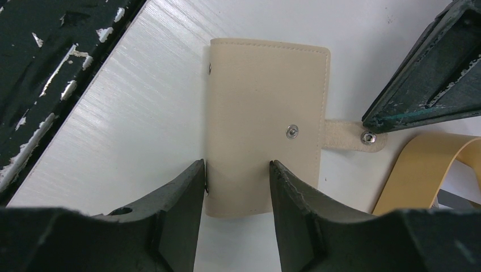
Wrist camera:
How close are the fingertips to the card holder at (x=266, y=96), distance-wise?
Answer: 1.7 in
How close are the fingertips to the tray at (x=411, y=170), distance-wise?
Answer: 6.0 in
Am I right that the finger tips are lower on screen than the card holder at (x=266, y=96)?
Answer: yes
